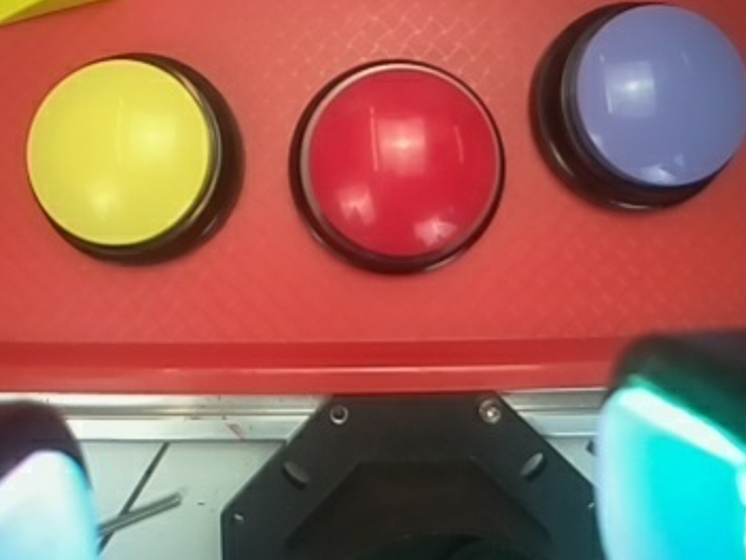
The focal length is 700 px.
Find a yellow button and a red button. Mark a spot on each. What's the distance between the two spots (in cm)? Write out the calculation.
Yellow button: at (121, 153), depth ≈ 25.8 cm
Red button: at (397, 162), depth ≈ 26.0 cm
Difference across the image ≈ 10.2 cm
Depth difference = 26.0 − 25.8 = 0.2 cm
Straight-line distance = √(difference across the image² + depth difference²) = √(10.2² + 0.2²) = 10.2 cm
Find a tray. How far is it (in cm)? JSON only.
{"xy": [348, 336], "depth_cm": 28.9}
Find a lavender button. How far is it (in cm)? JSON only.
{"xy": [649, 96], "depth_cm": 26.6}
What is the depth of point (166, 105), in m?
0.262
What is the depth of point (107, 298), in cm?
28.9
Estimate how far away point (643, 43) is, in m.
0.268
